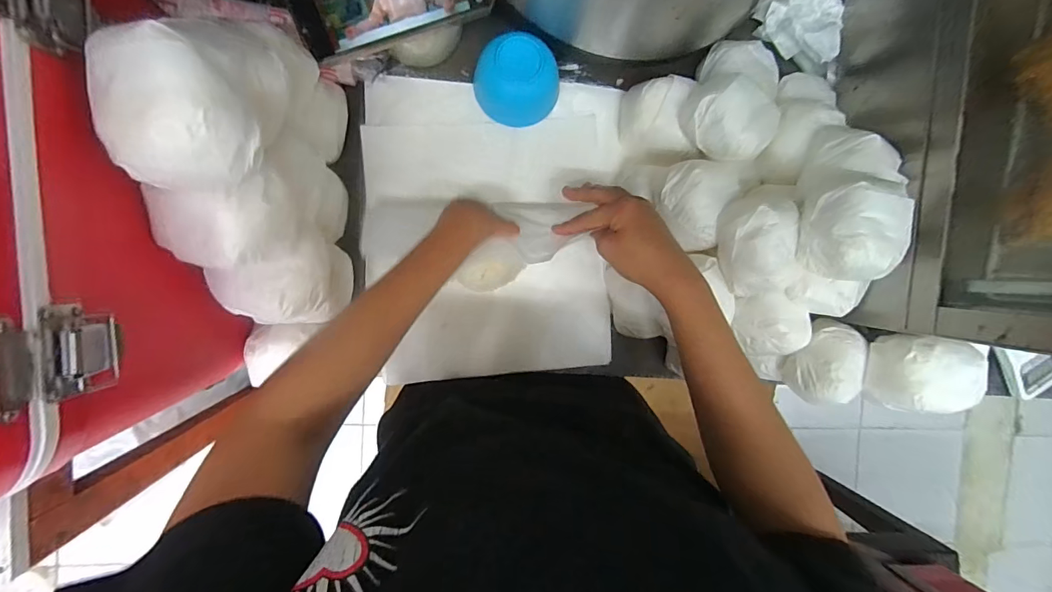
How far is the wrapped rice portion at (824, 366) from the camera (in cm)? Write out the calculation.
Edge pixels: (782, 364), (866, 363)
Physical size ≈ 8.4 cm
Size in the image = √((866 - 782)² + (364 - 363)²) = 84 px
Focal length ≈ 440 px
Distance = focal length × physical size / size in the image = 440 × 8.4 / 84 = 44.0 cm
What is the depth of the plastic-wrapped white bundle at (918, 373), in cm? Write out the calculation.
Edge pixels: (865, 368), (988, 377)
Physical size ≈ 11.4 cm
Size in the image = √((988 - 865)² + (377 - 368)²) = 123 px
Distance = focal length × physical size / size in the image = 440 × 11.4 / 123 = 40.8 cm
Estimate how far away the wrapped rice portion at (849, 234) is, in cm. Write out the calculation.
Edge pixels: (798, 227), (913, 227)
Physical size ≈ 9.5 cm
Size in the image = 913 - 798 = 115 px
Distance = focal length × physical size / size in the image = 440 × 9.5 / 115 = 36.3 cm
